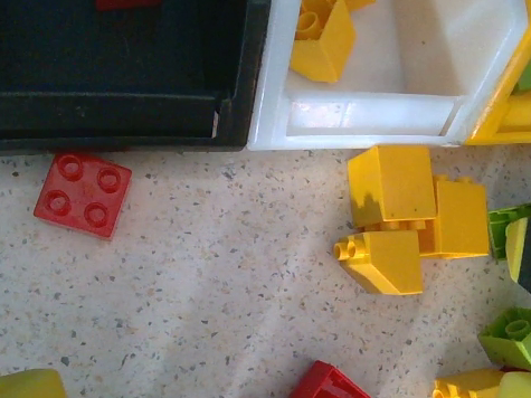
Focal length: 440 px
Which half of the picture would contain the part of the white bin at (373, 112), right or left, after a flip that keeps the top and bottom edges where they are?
left
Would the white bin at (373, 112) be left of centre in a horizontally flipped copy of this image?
yes
